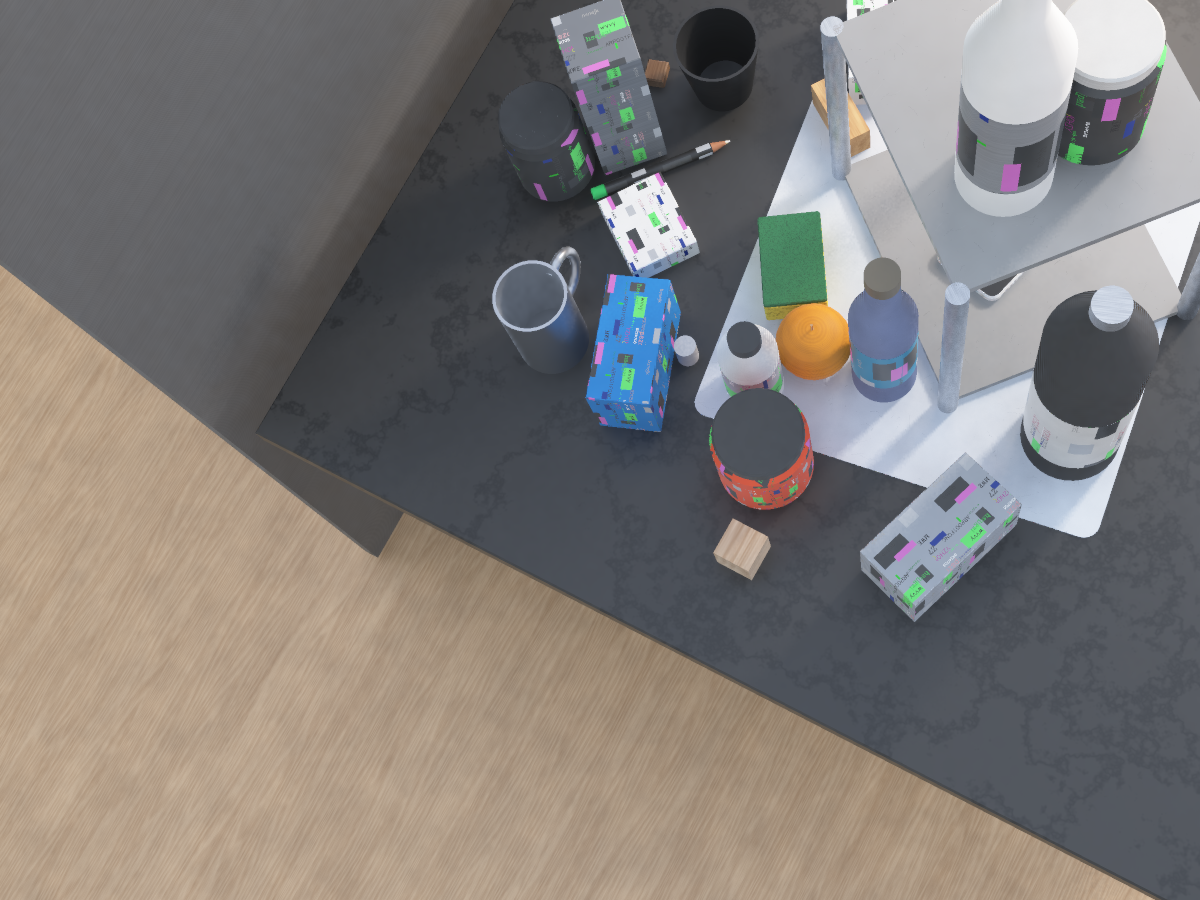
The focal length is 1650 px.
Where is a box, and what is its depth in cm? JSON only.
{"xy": [940, 536], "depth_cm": 141.6}
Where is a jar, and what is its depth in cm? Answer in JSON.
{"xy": [546, 141], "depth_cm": 154.8}
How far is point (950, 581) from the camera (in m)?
1.445
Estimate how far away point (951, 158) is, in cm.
130.9
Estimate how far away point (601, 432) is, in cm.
157.4
